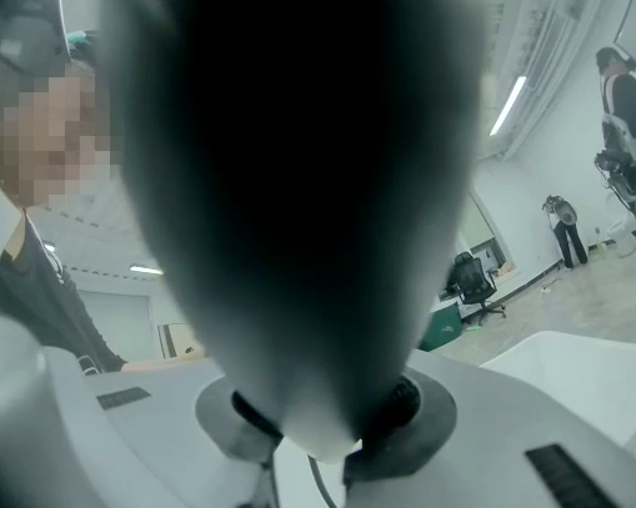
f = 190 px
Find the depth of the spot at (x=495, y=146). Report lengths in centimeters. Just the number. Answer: 234.8
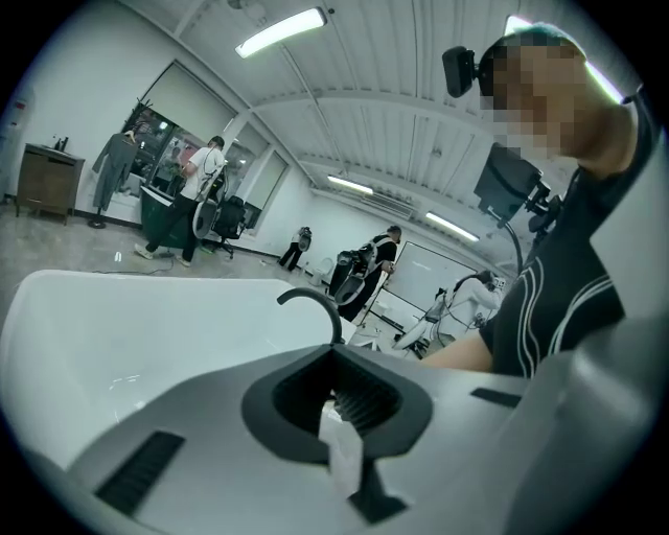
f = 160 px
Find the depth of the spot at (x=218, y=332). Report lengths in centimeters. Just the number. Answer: 75.0
